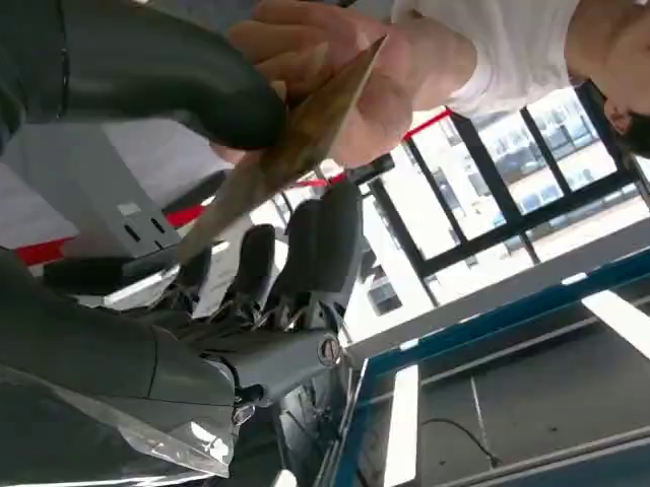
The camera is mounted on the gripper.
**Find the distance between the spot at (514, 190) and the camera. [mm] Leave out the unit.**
4366

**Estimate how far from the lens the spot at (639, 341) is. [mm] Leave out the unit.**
2476

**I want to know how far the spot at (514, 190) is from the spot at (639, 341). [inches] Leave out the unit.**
84.9

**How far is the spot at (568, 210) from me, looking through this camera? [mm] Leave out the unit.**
4258

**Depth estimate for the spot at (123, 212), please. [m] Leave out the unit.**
1.032

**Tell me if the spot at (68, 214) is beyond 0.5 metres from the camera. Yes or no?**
Yes

